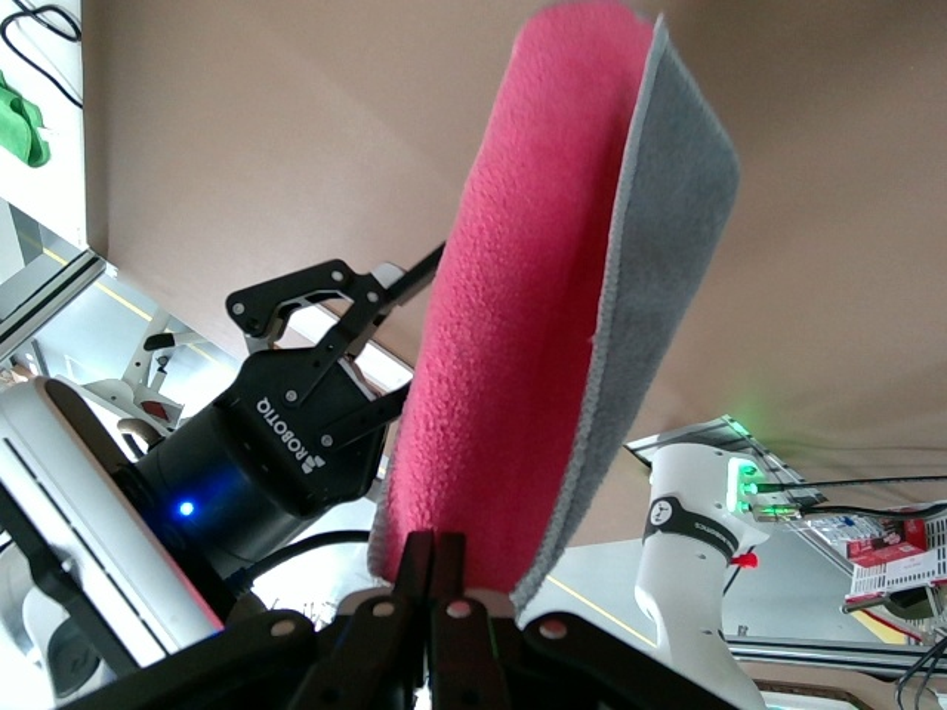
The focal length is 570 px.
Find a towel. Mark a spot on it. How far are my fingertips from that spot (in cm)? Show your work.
Where the fingertips would meet: pixel (439, 565), depth ≈ 16.4 cm
Towel: pixel (534, 296), depth ≈ 18.4 cm
Forward = object depth - fingertip depth = 18.4 - 16.4 = 2.0 cm
Right of the fingertips ≈ 2.9 cm
Down from the fingertips ≈ -7.9 cm
Total distance = √(forward² + right² + down²) = √(2.0² + 2.9² + (-7.9)²) = 8.6 cm
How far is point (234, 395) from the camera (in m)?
0.30
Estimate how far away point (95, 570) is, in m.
0.25
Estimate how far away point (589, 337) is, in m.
0.18
